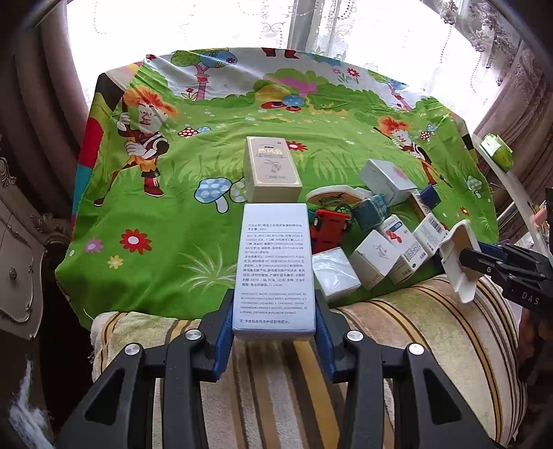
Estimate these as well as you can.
From the surface at (182, 288) to the surface at (218, 133) it is 283mm.
The camera sees the surface at (207, 222) at a depth of 231mm.
Seen from the camera, of the surface at (415, 143) and the surface at (182, 288) the further one is the surface at (415, 143).
